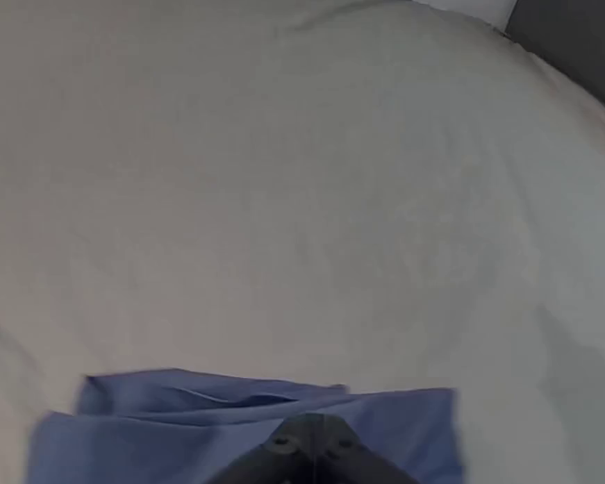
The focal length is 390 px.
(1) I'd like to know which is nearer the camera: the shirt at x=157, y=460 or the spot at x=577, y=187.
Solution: The shirt at x=157, y=460
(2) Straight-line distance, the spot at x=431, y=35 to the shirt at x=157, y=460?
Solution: 981 millimeters
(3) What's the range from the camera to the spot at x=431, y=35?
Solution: 838 millimeters
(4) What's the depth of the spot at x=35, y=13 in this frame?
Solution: 522 millimeters
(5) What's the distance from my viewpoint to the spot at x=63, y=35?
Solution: 471 millimeters
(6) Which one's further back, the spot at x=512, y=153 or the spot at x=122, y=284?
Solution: The spot at x=512, y=153
